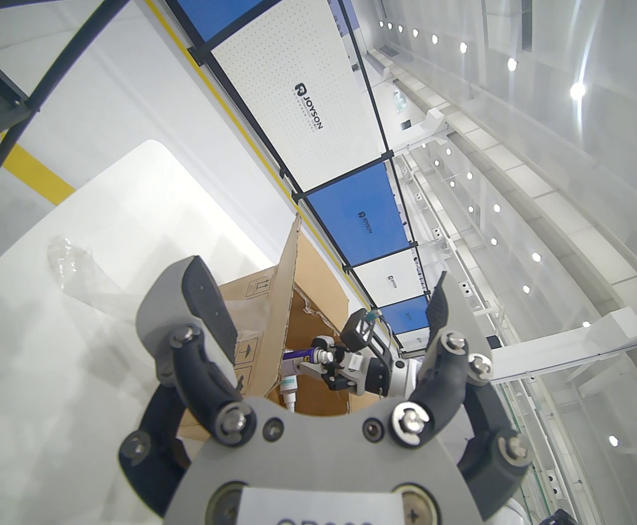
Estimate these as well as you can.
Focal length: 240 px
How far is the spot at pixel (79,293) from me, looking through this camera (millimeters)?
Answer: 276 mm.
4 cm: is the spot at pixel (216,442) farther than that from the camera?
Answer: Yes
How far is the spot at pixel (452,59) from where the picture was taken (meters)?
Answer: Looks like 5.915 m.
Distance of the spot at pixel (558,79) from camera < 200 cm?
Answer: No
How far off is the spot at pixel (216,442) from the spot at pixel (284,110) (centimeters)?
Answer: They're about 257.3 cm apart.
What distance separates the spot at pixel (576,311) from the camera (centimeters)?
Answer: Close to 451.5 cm.
